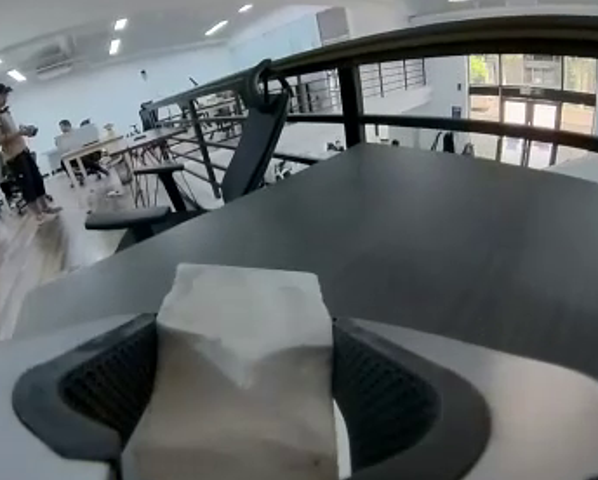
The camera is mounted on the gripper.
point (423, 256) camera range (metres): 0.296
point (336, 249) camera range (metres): 0.324
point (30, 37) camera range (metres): 1.451
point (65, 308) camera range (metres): 0.249
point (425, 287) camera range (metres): 0.259
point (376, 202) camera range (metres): 0.409
